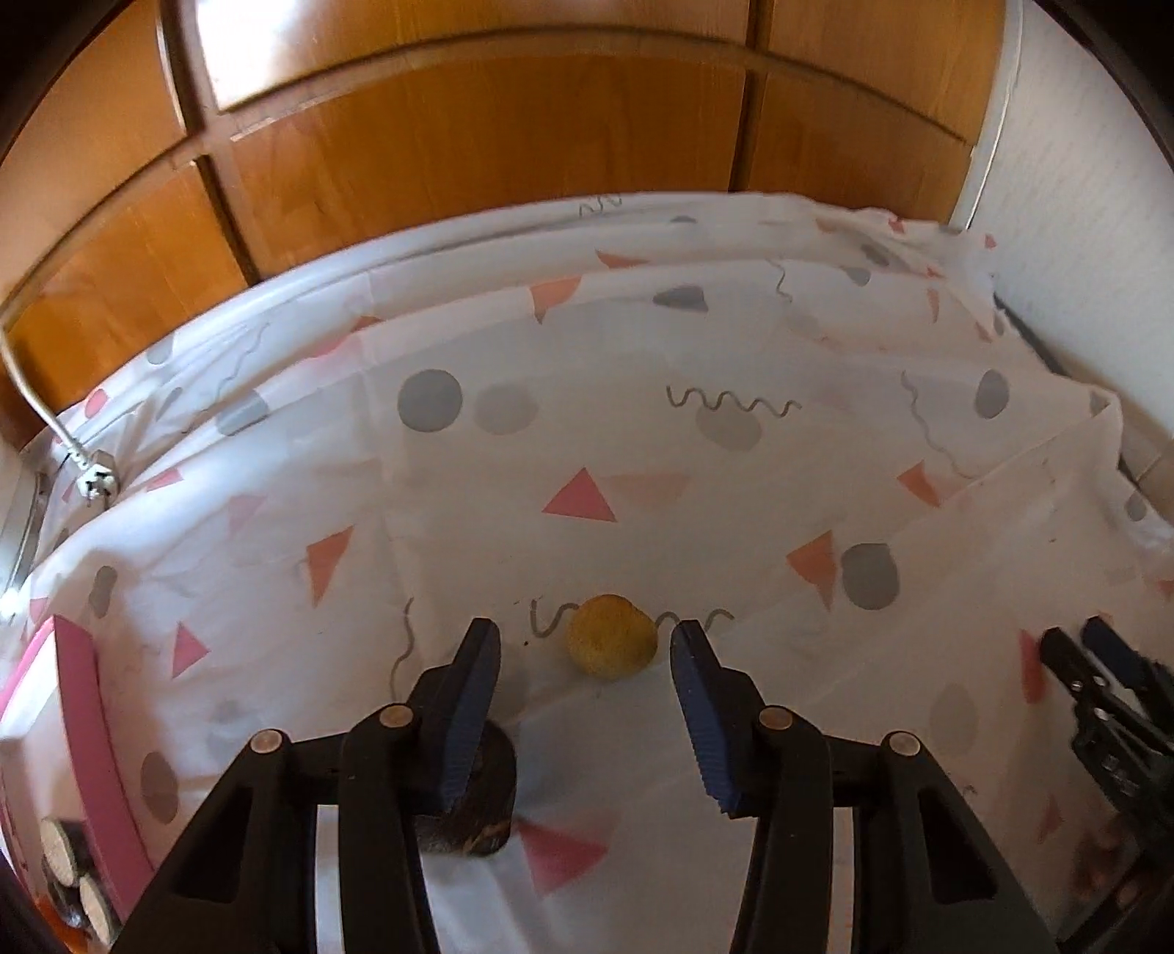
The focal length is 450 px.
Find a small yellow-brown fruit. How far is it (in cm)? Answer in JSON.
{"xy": [609, 634], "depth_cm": 12.4}
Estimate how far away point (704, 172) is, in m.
0.277
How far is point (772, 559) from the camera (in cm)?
15.7
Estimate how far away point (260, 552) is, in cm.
15.3
